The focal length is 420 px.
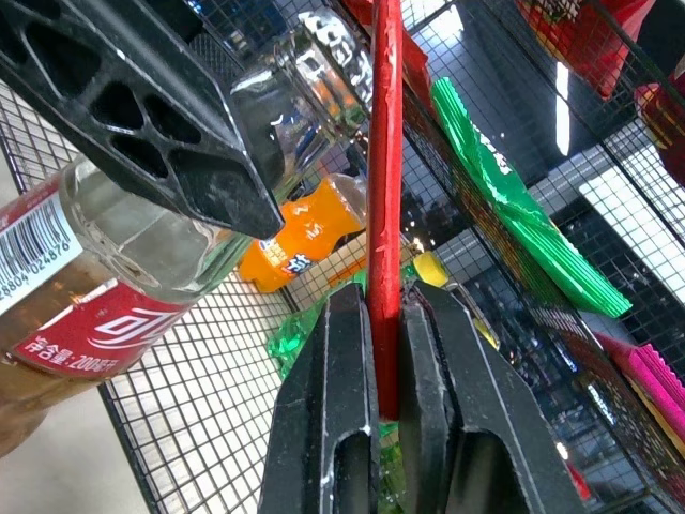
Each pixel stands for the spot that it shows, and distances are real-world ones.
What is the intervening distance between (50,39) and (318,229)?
1.000ft

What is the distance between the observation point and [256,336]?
0.361m

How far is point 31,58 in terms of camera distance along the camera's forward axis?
72 mm

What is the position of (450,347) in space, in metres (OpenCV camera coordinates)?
(0.019, 0.015, 0.069)

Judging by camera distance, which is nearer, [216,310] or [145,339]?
[145,339]

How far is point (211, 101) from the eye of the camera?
80 mm

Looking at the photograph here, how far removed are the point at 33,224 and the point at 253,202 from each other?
6.3 cm

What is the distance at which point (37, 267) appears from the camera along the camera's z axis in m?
0.107

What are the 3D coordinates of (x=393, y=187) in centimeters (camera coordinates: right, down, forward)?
(1.1, -1.3, 8.3)

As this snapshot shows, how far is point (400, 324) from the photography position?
0.079 m

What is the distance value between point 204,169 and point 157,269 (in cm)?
3.9

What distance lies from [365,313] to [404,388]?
0.050ft

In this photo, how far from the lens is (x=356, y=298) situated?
0.275ft

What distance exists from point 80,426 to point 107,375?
7.5 centimetres

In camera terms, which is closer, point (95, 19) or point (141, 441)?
point (95, 19)

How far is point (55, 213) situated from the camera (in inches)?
4.21

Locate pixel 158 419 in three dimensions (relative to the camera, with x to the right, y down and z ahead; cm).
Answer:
(-9.3, 8.5, 21.8)

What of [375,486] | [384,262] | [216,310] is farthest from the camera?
[216,310]

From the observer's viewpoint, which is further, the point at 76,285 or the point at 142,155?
the point at 76,285

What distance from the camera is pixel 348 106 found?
0.355 ft

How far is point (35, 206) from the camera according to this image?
0.110 metres

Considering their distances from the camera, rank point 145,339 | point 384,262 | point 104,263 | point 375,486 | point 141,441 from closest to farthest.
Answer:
point 375,486
point 384,262
point 104,263
point 145,339
point 141,441

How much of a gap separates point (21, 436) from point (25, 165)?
0.554 ft
